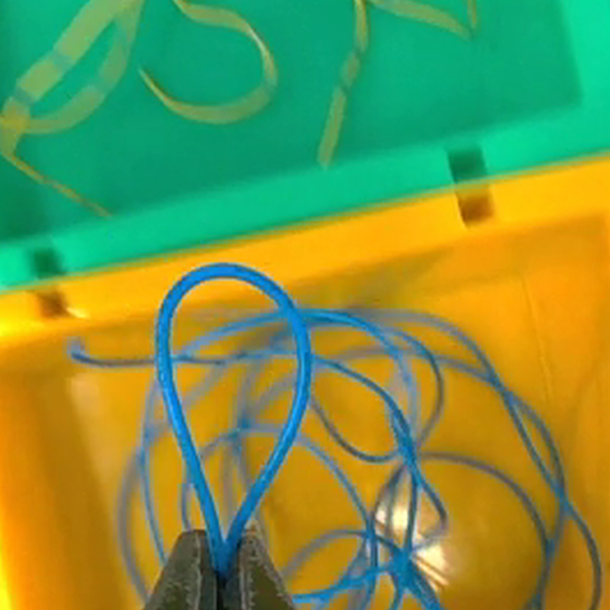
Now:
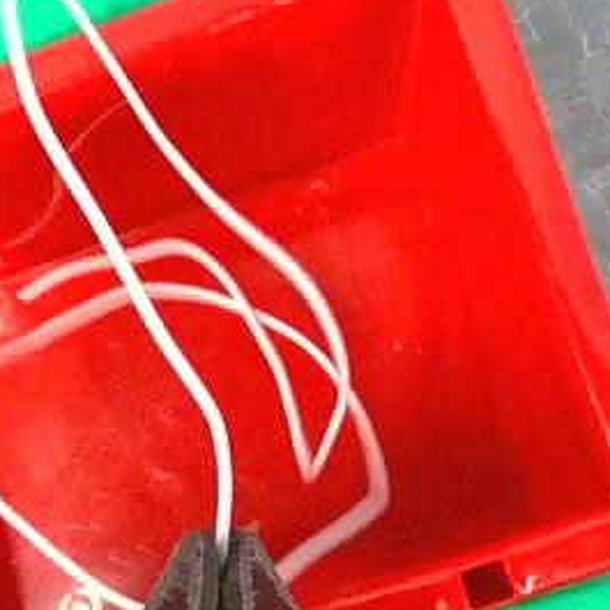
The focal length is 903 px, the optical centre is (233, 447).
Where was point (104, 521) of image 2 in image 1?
out of view
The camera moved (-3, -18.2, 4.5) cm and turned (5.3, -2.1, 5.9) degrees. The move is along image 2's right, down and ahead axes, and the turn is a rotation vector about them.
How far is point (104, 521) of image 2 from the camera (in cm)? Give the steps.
Same point in image 1: out of view, so can't triangulate
Estimated depth: about 23.3 cm
